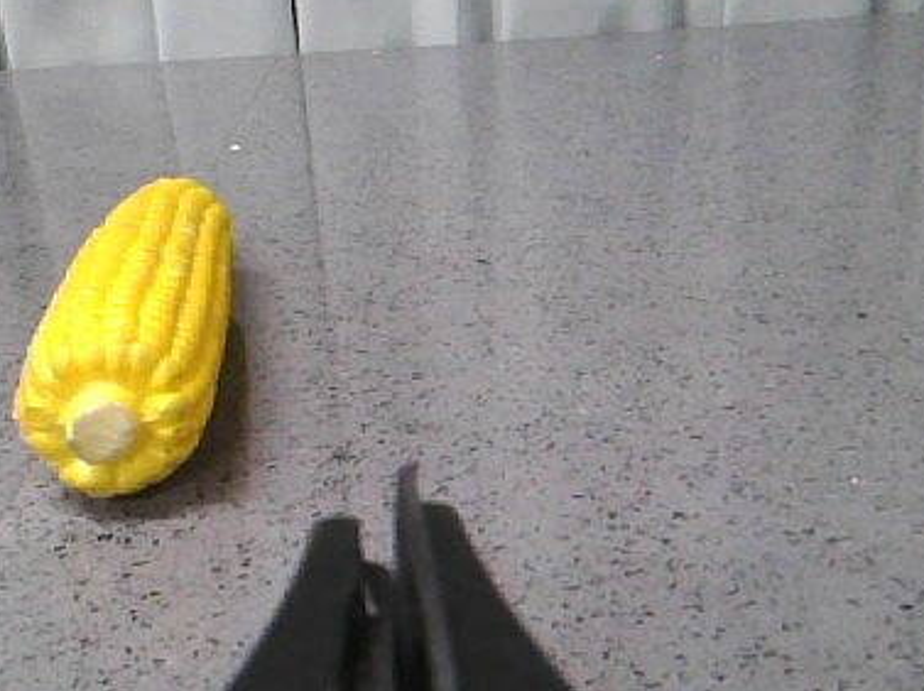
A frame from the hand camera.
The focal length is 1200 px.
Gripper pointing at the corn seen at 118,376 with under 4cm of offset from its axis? nope
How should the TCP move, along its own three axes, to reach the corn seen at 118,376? 6.2cm to the left / 5.1cm down / 16.0cm forward
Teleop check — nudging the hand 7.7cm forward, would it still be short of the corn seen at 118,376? yep
